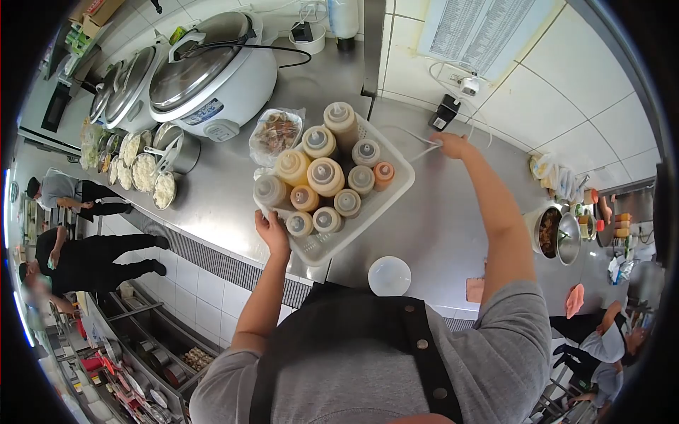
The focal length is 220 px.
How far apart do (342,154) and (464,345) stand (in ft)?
1.450

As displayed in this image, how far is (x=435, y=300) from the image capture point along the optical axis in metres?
0.537

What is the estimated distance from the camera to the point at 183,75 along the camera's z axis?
15.43 inches

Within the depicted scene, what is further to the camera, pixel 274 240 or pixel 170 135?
pixel 170 135

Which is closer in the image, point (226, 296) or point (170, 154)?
point (170, 154)

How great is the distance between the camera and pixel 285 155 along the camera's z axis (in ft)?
1.315

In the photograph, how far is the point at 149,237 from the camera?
1.664 metres

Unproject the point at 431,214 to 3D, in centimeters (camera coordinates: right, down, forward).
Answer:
(35.8, 0.7, 80.2)

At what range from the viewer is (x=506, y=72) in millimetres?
314

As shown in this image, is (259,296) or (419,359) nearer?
(419,359)

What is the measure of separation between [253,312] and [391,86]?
0.705m

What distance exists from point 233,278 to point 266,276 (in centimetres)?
139.4

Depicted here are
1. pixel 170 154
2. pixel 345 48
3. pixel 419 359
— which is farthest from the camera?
pixel 345 48

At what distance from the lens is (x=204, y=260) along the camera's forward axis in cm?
159.9

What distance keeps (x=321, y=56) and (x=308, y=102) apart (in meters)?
0.209

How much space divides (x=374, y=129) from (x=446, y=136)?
7.73 inches

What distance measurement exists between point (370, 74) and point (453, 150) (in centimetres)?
32.1

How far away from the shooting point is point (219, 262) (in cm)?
157.7

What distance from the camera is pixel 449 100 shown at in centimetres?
47.5

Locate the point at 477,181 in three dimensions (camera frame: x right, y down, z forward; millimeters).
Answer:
(298, -68, 402)

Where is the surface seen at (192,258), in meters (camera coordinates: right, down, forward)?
(-1.344, 0.414, 1.624)

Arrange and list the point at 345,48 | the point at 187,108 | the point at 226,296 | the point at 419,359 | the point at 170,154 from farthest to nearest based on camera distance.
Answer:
1. the point at 226,296
2. the point at 345,48
3. the point at 170,154
4. the point at 187,108
5. the point at 419,359

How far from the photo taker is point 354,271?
61.2 centimetres
